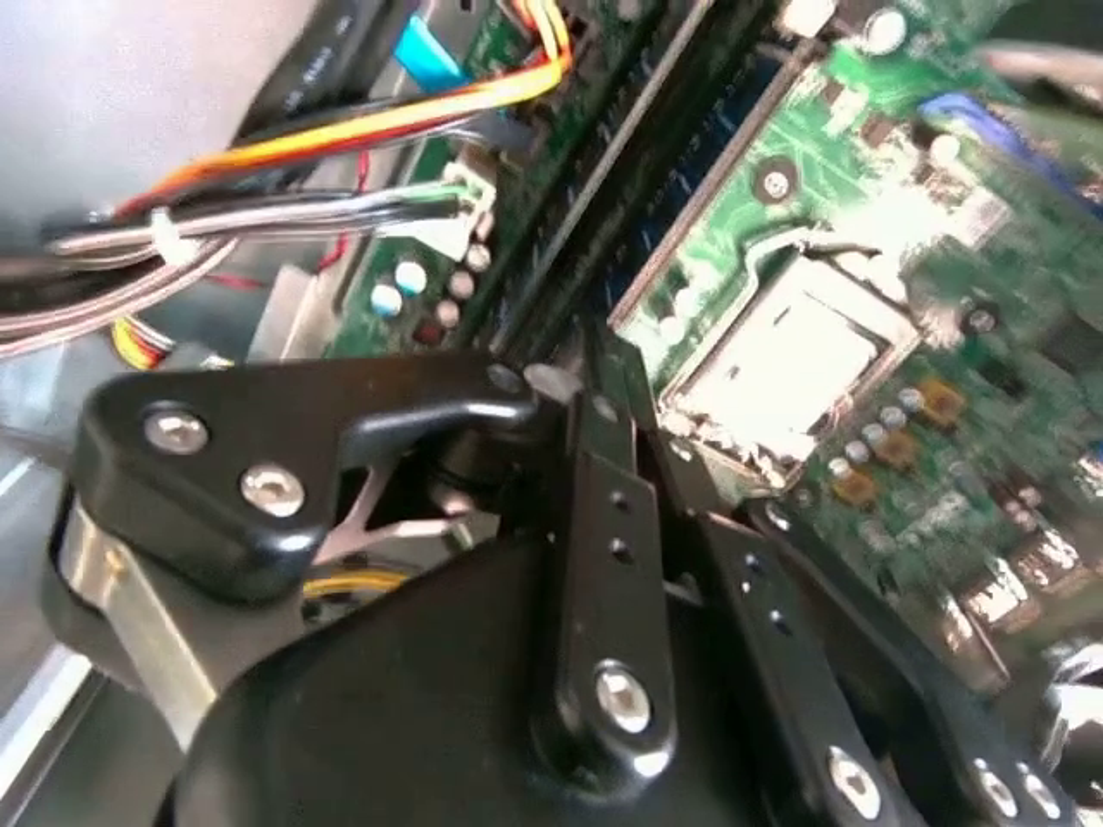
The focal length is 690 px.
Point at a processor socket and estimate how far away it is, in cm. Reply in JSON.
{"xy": [776, 379], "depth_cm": 19.6}
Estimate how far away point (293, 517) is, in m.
0.071
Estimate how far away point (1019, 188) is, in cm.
17.0
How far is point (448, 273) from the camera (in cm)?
17.8
